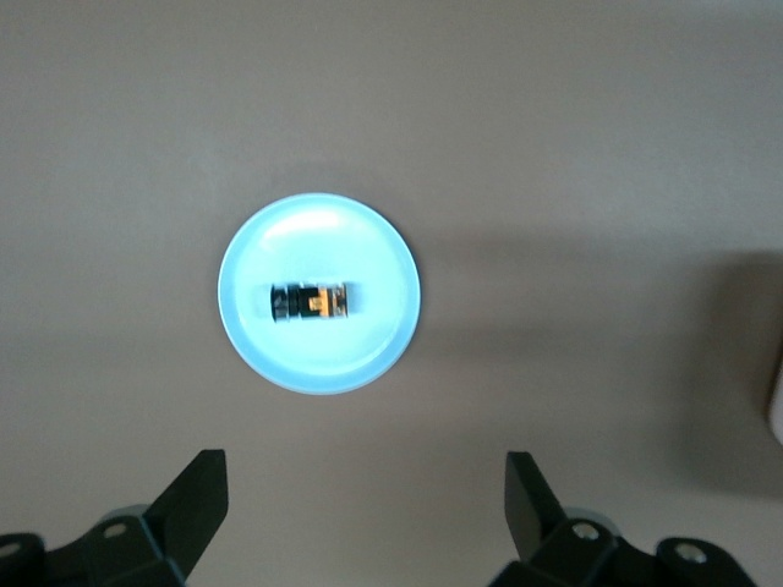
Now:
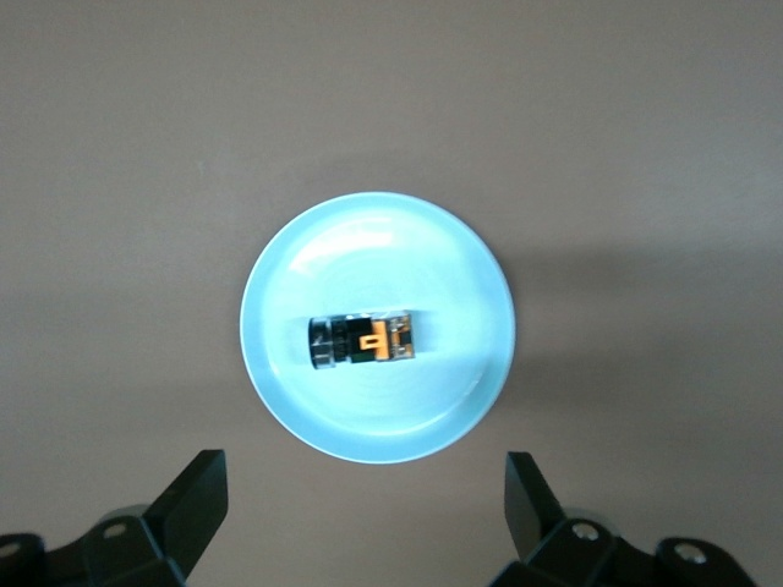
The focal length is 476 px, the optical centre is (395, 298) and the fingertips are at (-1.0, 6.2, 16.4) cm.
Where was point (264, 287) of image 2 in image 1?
[237, 260]
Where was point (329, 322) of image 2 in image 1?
[286, 288]
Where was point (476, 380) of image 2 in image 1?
[391, 335]
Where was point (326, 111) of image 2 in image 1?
[290, 128]
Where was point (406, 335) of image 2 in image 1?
[343, 301]
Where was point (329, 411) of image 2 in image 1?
[284, 355]
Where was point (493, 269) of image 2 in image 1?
[409, 256]
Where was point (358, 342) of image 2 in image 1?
[308, 304]
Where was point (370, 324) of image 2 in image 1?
[316, 291]
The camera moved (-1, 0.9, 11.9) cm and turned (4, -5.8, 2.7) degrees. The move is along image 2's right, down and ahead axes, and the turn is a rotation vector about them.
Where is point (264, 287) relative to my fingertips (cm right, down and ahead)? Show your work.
Same point in image 1: (237, 260)
Lens distortion: small
With the camera's turn undone = (237, 260) rotated by (-4, 5.8, -2.7) degrees = (288, 300)
Disparity in x = 288 - 264 = 24 px
Pixels from centre = 288 - 395 = -107 px
Depth = (focal length * move right - pixels from centre * move ahead) / disparity = (476 * (-1) - (-107) * 11.9) / 24 = (-476 - (-1273.3)) / 24 = 797.3 / 24 = 33.2 cm
Right of the camera = (x - centre x) * depth / focal length = (264 - 395) * 33.2 / 476 = -9.1 cm
Down from the camera = (y - centre y) * depth / focal length = (287 - 298) * 33.2 / 476 = -0.8 cm
From the fingertips = (right, down, depth) - fingertips = (-9.1, -0.8, 33.2) - (-1.0, 6.2, 16.4) = (-8.1, -7.0, 16.8) cm
Between the fingers? no
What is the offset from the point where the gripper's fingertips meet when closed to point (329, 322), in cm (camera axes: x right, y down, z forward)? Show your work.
Same point in image 1: (286, 288)
Lens distortion: small
With the camera's turn undone = (286, 288) rotated by (-4, 5.8, -2.7) degrees = (336, 325)
Disparity in x = 336 - 329 = 7 px, too small to triangulate
Depth by eye ~ 31.4 cm
Right of the camera = (x - centre x) * depth / focal length = (329 - 395) * 31.4 / 476 = -4.4 cm
Down from the camera = (y - centre y) * depth / focal length = (322 - 298) * 31.4 / 476 = 1.6 cm
From the fingertips = (right, down, depth) - fingertips = (-4.4, 1.6, 31.4) - (-1.0, 6.2, 16.4) = (-3.4, -4.6, 15.0) cm
Between the fingers? no
